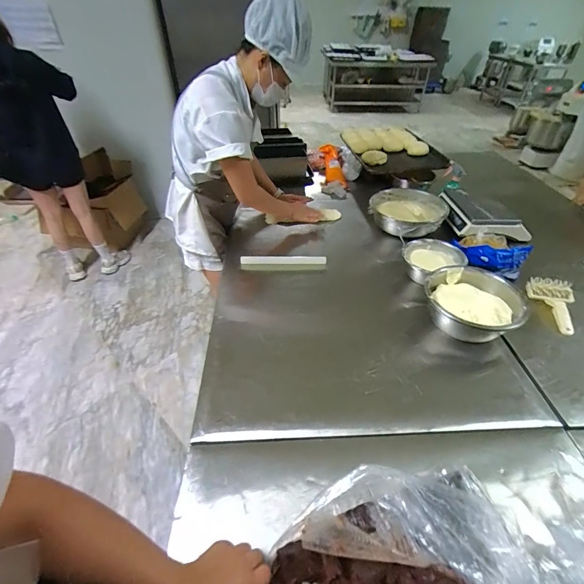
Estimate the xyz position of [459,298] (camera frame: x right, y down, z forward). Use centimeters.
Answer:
(49.3, 1.9, 93.9)

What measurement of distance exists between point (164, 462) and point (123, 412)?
33.9 cm

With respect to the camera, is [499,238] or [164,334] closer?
[499,238]

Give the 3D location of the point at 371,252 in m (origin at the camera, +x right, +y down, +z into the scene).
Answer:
(0.334, -0.167, 1.336)

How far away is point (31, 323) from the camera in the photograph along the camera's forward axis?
203.4 centimetres

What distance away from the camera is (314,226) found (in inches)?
53.43

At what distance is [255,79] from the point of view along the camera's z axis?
42.57 inches

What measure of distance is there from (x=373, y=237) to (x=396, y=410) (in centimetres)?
81.8

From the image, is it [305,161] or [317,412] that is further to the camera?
[305,161]

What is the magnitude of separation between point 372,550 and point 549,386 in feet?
1.973

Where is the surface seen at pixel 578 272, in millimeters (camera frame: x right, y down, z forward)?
(991, -68, 1104)

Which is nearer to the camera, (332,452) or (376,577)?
(376,577)

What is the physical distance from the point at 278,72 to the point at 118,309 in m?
1.731

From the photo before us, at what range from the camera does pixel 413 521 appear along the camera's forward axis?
0.512 metres

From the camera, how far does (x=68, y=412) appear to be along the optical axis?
5.061ft

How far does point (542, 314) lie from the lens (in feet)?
3.098

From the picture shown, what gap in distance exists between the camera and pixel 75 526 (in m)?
0.355

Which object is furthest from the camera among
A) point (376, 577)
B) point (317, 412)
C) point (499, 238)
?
point (499, 238)

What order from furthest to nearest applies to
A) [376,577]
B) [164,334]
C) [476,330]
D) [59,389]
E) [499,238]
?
[164,334]
[59,389]
[499,238]
[476,330]
[376,577]

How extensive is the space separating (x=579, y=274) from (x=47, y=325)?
8.835 ft

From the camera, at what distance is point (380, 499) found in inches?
21.43

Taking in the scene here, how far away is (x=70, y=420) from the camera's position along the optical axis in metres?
1.527

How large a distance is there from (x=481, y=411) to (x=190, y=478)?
646mm
